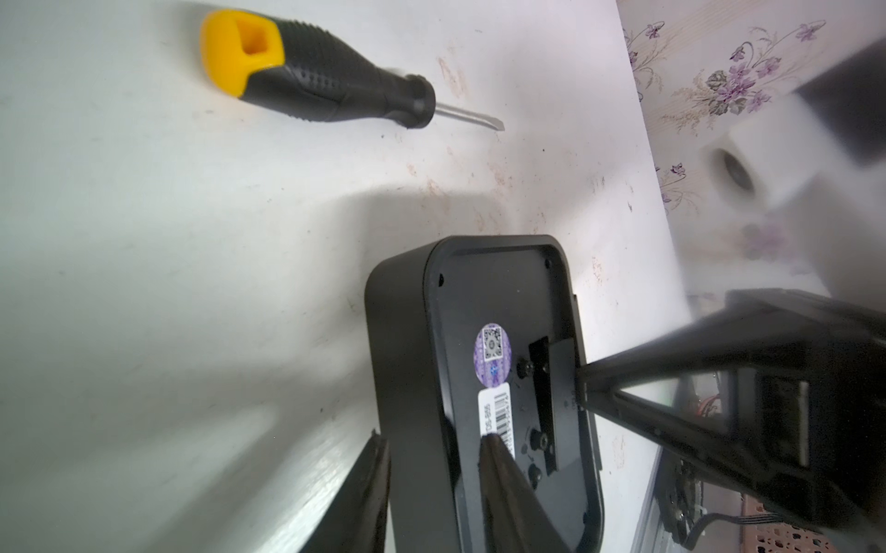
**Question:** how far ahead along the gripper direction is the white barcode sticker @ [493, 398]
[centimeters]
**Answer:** 1.8 cm

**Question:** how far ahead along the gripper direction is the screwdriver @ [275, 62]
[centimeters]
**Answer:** 3.9 cm

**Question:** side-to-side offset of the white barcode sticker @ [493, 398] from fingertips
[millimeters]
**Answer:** right by 20 mm

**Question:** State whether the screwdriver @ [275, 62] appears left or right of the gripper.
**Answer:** left

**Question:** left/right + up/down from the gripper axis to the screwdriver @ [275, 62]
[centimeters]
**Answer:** left by 4.5 cm, then up by 9.8 cm

